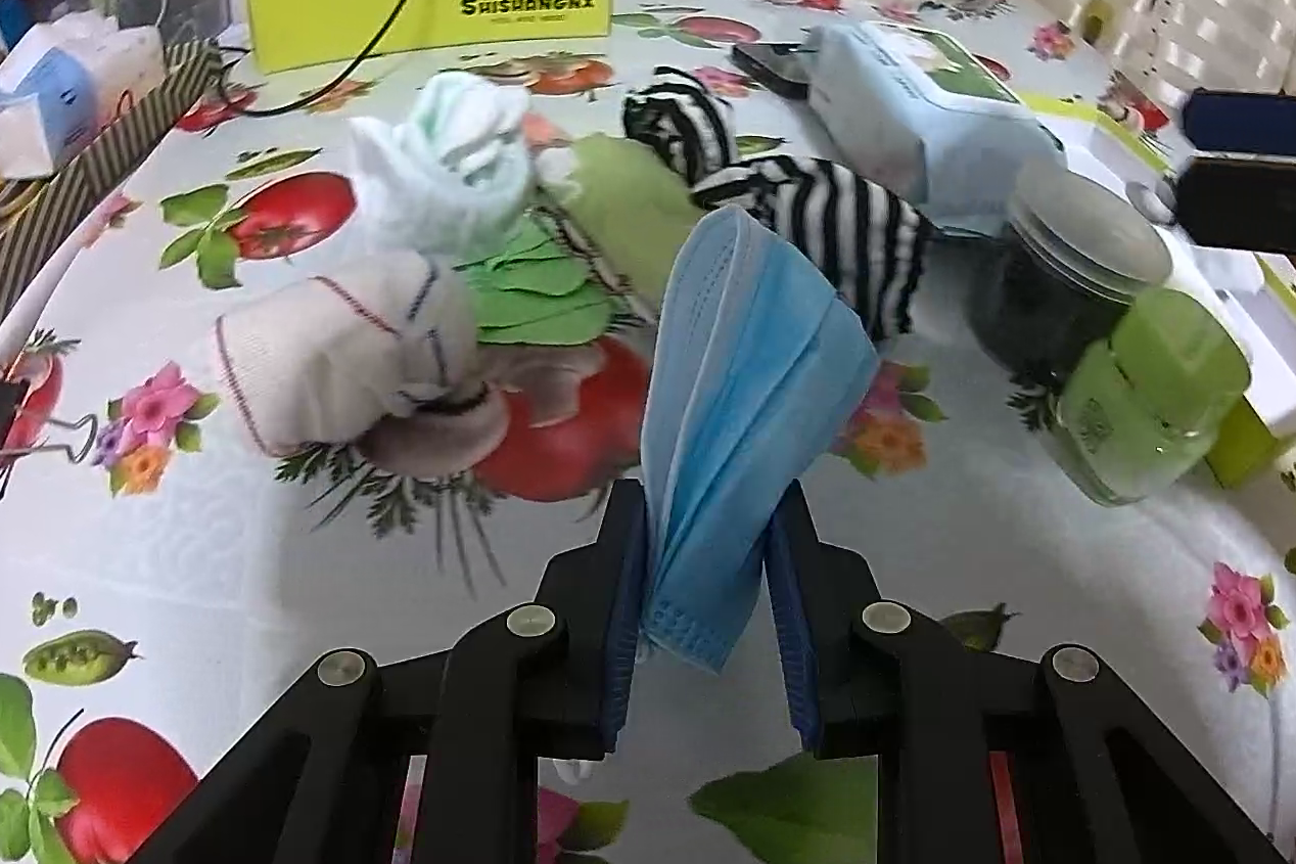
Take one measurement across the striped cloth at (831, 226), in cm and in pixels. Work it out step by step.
Real size ~ 6.8 cm
Endpoints: (748, 163), (914, 289)
Size in pixels = sqrt((914 - 748)**2 + (289 - 163)**2) = 208 px
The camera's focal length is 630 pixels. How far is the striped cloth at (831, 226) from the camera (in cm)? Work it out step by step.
Distance from the camera = focal length * real size / size in pixels = 630 * 6.8 / 208 = 20.6 cm
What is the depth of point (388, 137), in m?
0.18
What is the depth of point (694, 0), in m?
0.51
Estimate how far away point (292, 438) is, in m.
0.14
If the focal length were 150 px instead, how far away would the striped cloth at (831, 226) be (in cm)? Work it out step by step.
Distance from the camera = focal length * real size / size in pixels = 150 * 6.8 / 208 = 4.9 cm
